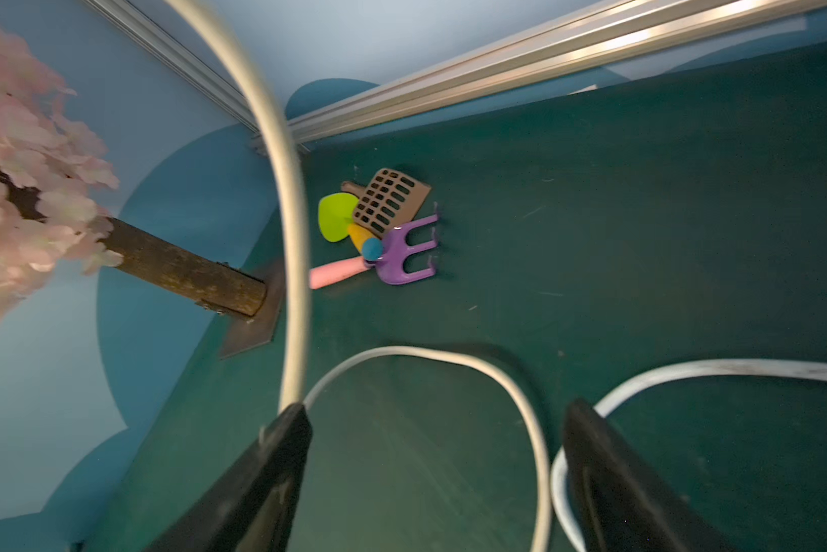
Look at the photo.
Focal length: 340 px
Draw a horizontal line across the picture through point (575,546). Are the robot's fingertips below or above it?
In the picture, the robot's fingertips are above point (575,546).
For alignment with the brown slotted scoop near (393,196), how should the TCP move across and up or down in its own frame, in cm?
The gripper should go 5.0 centimeters left and 6.6 centimeters down.
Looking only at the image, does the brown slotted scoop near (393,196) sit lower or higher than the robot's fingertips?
In the image, the brown slotted scoop near (393,196) appears higher than the robot's fingertips.
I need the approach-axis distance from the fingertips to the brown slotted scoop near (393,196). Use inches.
About 13.5 inches, forward only.
